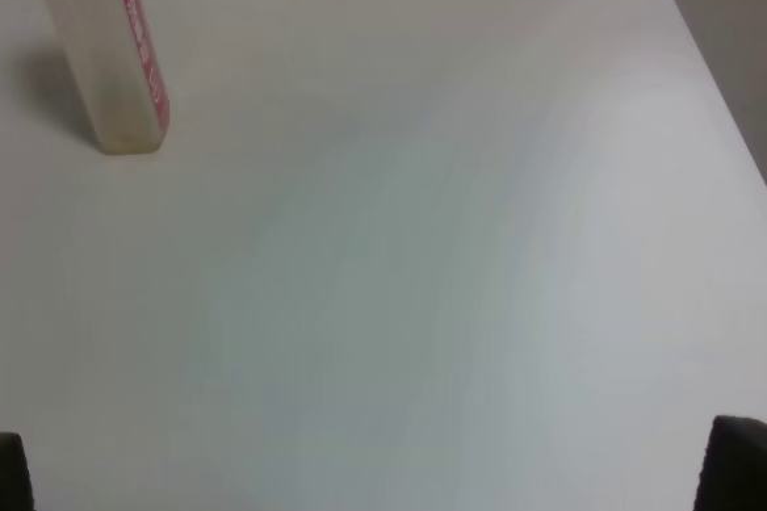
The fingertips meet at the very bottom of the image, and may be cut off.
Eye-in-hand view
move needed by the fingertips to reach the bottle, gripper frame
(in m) 0.132 left, 0.053 up, 0.349 forward
